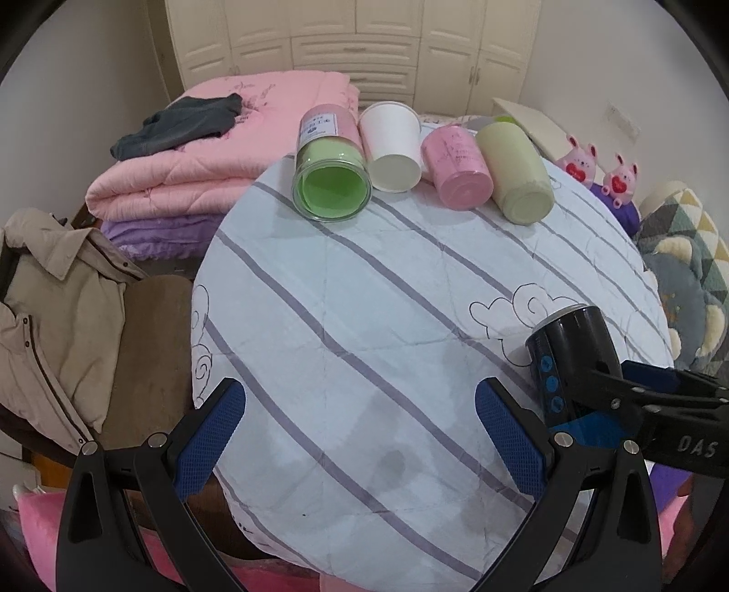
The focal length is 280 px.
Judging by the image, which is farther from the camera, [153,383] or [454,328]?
[153,383]

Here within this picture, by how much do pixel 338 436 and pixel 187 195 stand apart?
795 millimetres

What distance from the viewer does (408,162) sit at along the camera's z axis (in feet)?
0.758

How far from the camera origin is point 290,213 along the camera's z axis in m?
0.250

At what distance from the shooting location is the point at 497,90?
137.8cm

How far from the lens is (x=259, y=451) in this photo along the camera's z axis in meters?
0.146

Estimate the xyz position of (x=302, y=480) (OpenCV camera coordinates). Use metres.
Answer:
(-0.033, 0.107, 0.138)

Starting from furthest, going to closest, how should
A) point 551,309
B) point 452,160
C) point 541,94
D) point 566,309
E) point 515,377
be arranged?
point 541,94
point 452,160
point 551,309
point 515,377
point 566,309

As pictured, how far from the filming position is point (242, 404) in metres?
0.105

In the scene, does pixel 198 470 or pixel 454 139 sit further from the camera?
pixel 454 139

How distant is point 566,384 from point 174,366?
59.3cm

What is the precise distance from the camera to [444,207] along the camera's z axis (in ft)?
0.852

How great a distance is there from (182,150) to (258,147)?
243 mm

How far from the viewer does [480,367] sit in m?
0.178

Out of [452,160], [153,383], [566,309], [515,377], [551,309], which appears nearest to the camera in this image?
[566,309]

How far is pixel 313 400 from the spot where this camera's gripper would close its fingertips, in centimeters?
5.2

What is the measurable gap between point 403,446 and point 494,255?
0.179 m

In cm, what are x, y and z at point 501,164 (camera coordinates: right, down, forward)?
(14.2, -13.4, 23.0)

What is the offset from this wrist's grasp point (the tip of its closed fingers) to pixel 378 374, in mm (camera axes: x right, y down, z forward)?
(13, 13, 45)

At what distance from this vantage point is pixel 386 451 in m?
0.149

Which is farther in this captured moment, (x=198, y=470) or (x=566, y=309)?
(x=566, y=309)

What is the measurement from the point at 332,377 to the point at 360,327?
40 mm

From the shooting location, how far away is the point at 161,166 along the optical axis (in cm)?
59.3

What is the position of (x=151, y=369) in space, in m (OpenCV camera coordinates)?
(-0.421, 0.142, 0.447)

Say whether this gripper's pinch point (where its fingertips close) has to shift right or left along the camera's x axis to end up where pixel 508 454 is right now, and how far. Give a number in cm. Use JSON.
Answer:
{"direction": "right", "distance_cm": 5.1}

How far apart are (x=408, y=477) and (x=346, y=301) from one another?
12.8cm

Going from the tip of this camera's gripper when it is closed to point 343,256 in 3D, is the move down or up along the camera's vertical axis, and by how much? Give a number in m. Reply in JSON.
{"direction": "up", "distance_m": 0.070}
